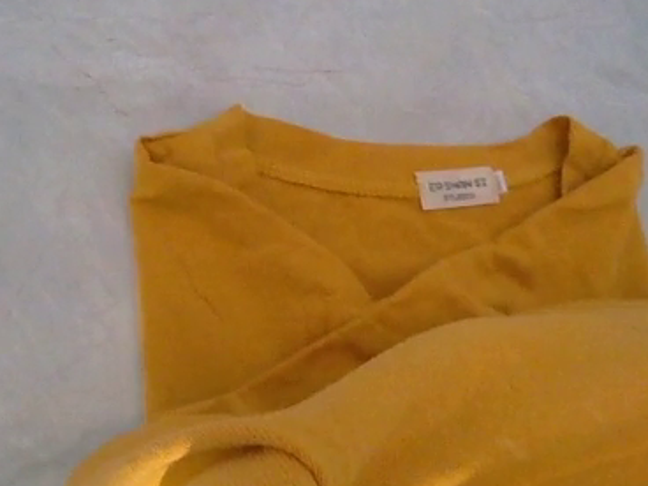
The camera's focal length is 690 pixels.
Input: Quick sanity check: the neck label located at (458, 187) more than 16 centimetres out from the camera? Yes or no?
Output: Yes
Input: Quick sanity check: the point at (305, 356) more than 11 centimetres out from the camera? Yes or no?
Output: Yes
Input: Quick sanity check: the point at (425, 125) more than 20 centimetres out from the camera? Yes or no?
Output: Yes
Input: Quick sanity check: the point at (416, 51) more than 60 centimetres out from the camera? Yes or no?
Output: No
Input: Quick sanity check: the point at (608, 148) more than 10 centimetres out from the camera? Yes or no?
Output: Yes
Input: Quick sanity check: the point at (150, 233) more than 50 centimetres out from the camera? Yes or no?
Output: No
